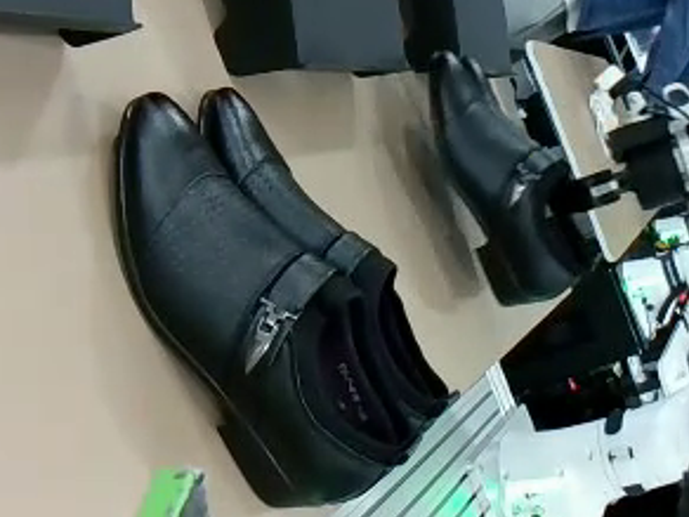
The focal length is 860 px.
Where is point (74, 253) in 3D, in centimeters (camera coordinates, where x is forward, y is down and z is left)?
(46.3, -0.2, 15.1)

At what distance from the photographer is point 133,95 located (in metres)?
0.548

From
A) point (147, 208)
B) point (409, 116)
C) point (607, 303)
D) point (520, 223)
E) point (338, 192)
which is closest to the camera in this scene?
point (147, 208)

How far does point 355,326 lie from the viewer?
0.518 metres

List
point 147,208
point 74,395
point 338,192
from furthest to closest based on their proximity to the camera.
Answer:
1. point 338,192
2. point 147,208
3. point 74,395

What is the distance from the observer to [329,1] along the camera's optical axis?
2.213 ft

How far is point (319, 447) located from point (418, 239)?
0.399 m

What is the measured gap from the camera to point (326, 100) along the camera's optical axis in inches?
30.66

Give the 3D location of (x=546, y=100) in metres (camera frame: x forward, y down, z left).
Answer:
(2.063, -0.395, -0.497)

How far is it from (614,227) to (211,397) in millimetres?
1851

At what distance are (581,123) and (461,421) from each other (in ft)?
4.566

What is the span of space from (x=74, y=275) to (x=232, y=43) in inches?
10.44

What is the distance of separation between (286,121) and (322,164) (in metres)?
0.051

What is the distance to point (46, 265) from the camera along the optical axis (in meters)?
0.441

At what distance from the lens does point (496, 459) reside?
110.9cm

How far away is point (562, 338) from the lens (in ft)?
7.468

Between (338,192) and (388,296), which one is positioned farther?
(338,192)

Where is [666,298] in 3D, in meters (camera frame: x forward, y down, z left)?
(2.243, 0.113, -0.885)

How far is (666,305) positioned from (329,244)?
6.330ft

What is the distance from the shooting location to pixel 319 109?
76.2 centimetres

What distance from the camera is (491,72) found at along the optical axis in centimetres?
106.5

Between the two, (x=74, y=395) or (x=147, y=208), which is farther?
(x=147, y=208)

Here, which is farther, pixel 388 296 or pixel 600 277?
pixel 600 277
